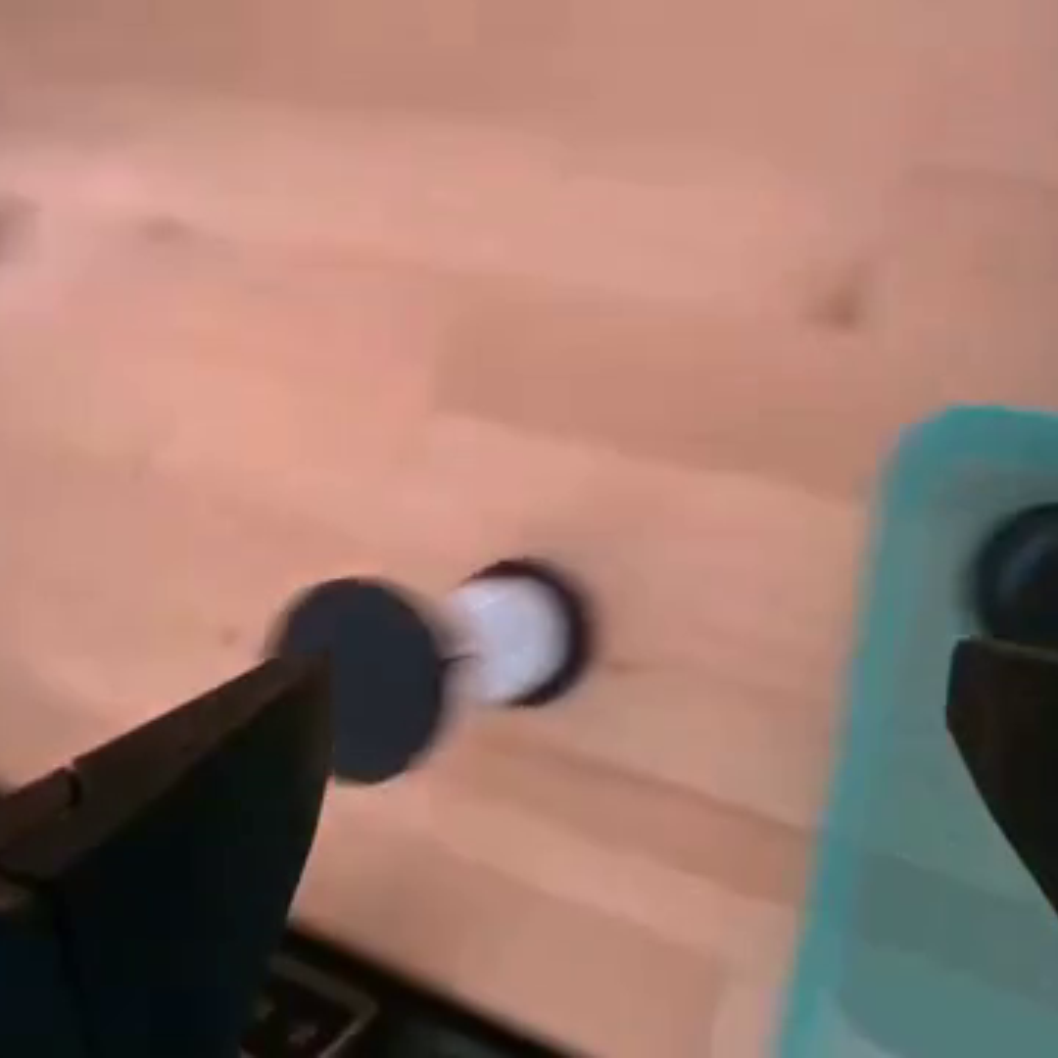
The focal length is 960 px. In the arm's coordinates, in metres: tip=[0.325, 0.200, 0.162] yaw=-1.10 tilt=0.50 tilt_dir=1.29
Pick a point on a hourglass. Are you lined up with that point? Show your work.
Hourglass: pixel (430, 653)
Going straight down, the gripper lands at: (834, 579)
Offset right in the picture: about -0.073 m
Offset up in the picture: about -0.011 m
Picture right, in the arm's axes = (cos(yaw), sin(yaw)) = (cos(-1.10), sin(-1.10)) = (0.454, -0.891)
Picture up, in the arm's axes = (-sin(yaw), cos(yaw)) = (0.891, 0.454)
Move = offset right * picture right + offset up * picture up = -0.073 * (0.454, -0.891) + (-0.011) * (0.891, 0.454) = (-0.043, 0.060) m
Target = tip + move = (0.325, 0.200) + (-0.043, 0.060) = (0.282, 0.260) m
Length of the move = sqrt((-0.043)^2 + 0.060^2) = 0.074 m
Lined up (within 0.02 m)? 0.074 >= 0.02, so no
